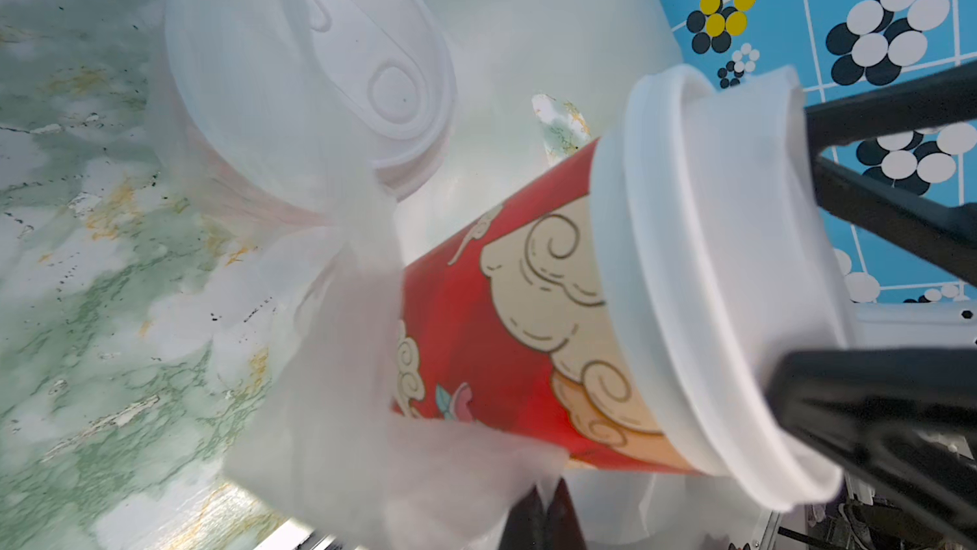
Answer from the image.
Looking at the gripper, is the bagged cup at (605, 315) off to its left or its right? right
